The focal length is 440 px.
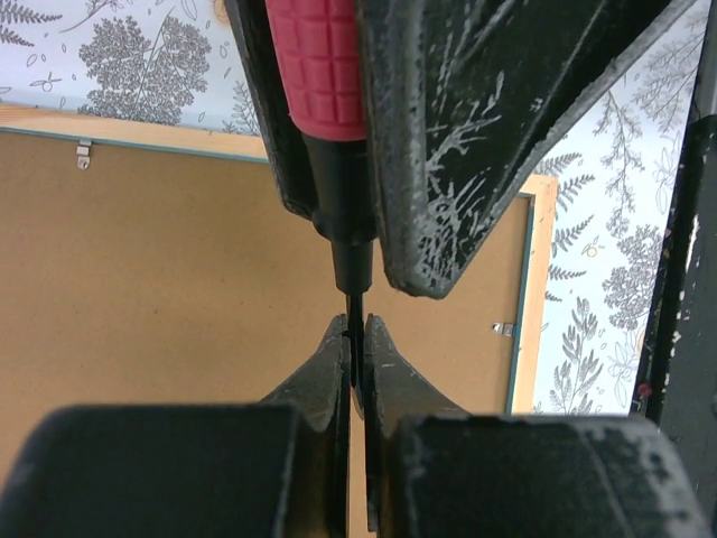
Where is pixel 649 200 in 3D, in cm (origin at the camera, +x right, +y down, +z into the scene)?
(21.6, -5.3, 33.1)

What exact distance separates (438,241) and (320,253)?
0.795ft

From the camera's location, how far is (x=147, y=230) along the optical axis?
0.299 m

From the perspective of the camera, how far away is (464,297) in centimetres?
31.3

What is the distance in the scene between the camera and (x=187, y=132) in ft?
0.956

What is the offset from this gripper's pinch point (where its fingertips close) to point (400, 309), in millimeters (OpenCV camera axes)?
(27, 8, 161)

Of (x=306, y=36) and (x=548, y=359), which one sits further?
(x=548, y=359)

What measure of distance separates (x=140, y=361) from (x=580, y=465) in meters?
0.321

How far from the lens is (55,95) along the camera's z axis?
0.306 meters

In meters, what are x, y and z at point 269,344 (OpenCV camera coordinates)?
(-0.067, 0.052, 0.305)

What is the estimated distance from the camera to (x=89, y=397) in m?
0.297

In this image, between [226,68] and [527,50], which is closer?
[527,50]

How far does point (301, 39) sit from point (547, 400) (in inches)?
12.86

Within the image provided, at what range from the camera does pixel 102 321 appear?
11.72 inches

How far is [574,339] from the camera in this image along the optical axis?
0.328 meters

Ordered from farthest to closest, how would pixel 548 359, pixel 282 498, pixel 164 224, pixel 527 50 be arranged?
1. pixel 548 359
2. pixel 164 224
3. pixel 527 50
4. pixel 282 498

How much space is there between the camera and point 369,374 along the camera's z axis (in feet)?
0.312

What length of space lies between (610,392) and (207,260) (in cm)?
31.1

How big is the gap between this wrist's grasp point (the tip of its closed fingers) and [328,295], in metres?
0.160

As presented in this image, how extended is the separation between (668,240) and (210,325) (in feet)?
1.138

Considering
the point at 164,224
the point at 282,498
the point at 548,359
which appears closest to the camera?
the point at 282,498

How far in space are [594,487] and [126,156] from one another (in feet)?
1.101

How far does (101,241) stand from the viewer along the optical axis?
0.298 m

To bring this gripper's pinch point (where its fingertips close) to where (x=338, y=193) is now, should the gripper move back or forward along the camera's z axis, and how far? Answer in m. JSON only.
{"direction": "back", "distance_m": 0.064}

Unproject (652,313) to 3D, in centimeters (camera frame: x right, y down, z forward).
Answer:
(21.9, 3.3, 33.2)

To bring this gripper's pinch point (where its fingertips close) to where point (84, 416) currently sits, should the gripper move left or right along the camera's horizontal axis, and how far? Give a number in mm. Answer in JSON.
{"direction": "left", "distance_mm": 20}

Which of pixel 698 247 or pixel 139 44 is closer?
pixel 139 44
